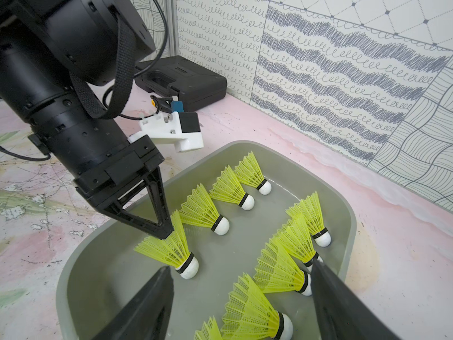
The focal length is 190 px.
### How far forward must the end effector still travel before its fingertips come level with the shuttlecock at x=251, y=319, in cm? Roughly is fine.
5 cm

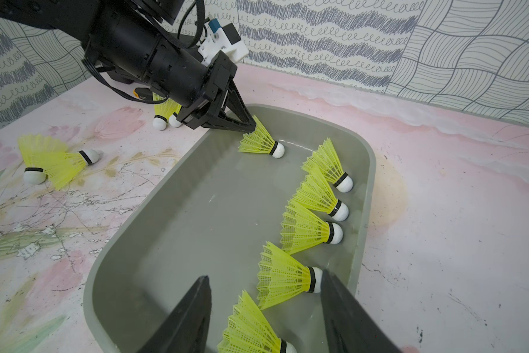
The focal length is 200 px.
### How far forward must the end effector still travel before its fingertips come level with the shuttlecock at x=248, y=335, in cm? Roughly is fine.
4 cm

